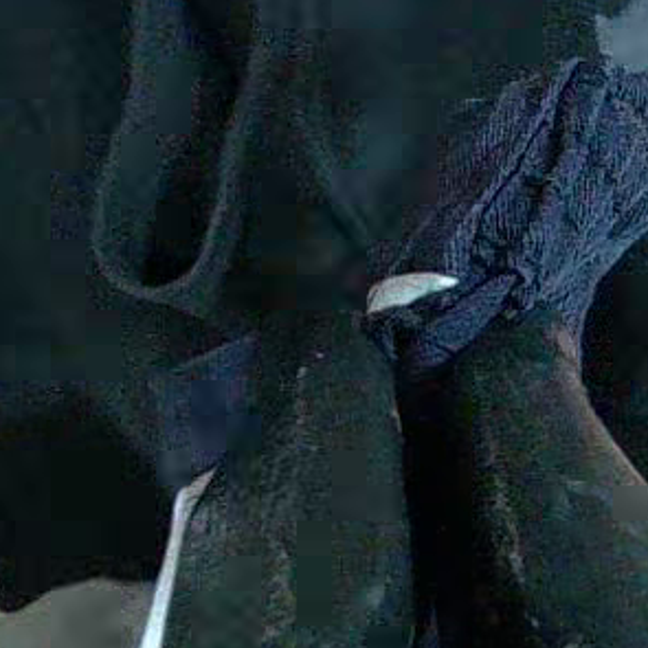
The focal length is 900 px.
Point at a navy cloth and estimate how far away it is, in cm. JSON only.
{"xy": [563, 170], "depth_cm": 8.9}
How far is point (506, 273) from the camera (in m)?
0.086
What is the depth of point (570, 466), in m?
0.064
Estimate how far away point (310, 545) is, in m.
0.059
